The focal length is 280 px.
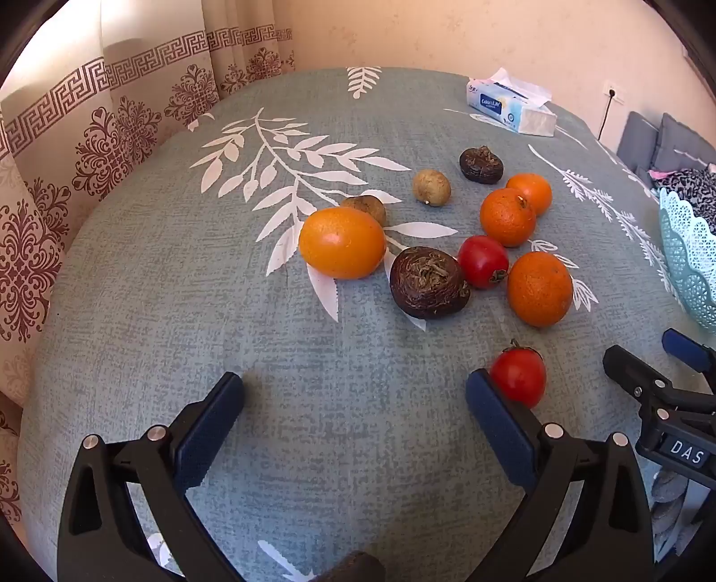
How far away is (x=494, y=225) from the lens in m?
0.15

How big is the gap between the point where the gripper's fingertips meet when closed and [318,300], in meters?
0.04

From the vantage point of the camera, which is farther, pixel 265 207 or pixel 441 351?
pixel 265 207

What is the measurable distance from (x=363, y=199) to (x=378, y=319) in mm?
70

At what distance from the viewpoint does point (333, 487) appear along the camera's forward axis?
0.280ft

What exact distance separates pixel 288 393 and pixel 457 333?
8.2 centimetres

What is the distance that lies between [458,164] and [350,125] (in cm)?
12.9

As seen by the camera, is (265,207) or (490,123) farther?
(490,123)

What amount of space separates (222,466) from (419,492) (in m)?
0.08

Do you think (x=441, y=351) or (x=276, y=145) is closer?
(x=441, y=351)

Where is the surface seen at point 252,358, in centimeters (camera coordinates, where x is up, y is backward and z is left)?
(-2.9, -11.7, 4.7)

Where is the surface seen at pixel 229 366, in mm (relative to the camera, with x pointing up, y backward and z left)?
(-32, -114, 58)

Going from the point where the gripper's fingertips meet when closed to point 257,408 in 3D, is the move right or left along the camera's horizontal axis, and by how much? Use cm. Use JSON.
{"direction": "left", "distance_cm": 4.0}

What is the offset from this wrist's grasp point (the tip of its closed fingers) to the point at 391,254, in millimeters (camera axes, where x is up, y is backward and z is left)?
(58, -25, -21)

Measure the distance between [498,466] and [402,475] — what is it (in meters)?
0.04

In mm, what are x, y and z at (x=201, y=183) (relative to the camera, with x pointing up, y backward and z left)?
(99, -202, 136)

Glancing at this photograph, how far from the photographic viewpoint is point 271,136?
25.2 centimetres

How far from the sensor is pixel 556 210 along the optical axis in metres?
0.19

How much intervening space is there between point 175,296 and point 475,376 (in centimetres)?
16.1

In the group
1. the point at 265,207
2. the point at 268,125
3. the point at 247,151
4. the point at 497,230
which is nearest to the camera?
the point at 497,230

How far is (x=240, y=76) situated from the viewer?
1.434 feet

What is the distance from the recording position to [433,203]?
0.17 m

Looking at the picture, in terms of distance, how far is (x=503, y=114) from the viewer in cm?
28.5

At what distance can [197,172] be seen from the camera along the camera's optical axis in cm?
21.2

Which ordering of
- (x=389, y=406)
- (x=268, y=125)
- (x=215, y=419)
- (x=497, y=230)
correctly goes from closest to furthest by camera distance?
(x=215, y=419) → (x=389, y=406) → (x=497, y=230) → (x=268, y=125)

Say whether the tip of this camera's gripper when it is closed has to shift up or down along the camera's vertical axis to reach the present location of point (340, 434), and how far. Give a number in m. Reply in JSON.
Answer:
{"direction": "down", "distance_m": 0.019}

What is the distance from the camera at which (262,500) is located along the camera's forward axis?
3.18 inches
